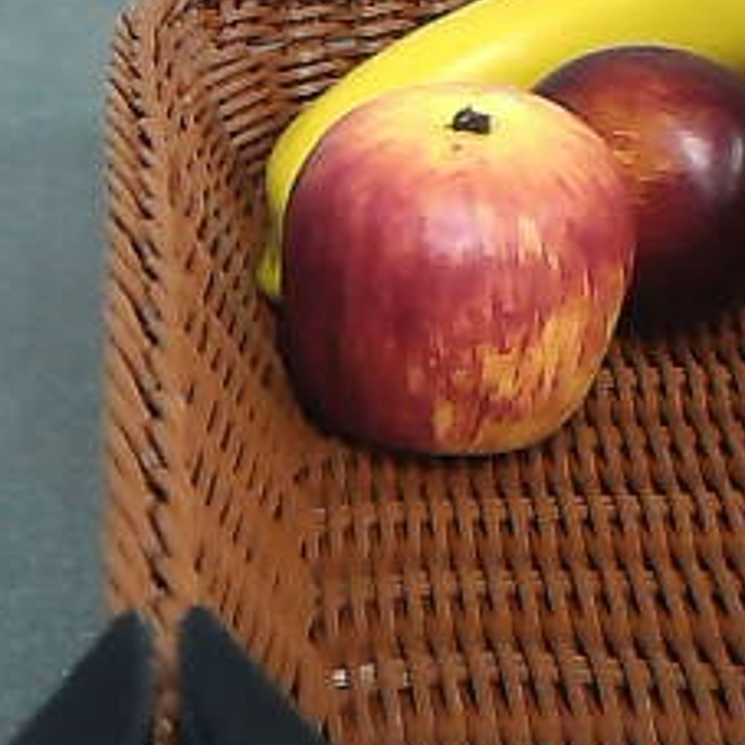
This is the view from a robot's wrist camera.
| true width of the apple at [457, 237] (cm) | 6.7 |
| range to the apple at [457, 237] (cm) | 27.6 |
